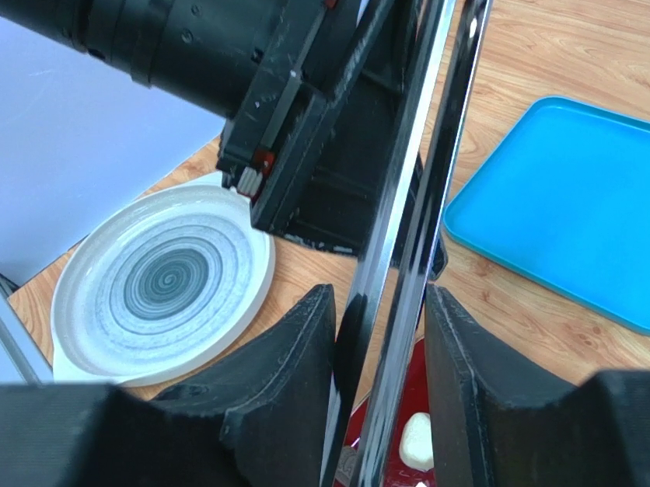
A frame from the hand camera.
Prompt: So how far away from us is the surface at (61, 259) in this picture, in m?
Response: Around 0.499m

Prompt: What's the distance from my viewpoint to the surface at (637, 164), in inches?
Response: Around 15.1in

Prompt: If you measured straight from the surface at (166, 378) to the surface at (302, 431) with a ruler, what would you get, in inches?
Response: Around 12.7in

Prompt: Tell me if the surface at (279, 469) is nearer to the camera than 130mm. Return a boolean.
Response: True

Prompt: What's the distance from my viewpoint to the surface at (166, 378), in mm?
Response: Around 376mm

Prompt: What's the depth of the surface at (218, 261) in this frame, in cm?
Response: Around 43.0cm

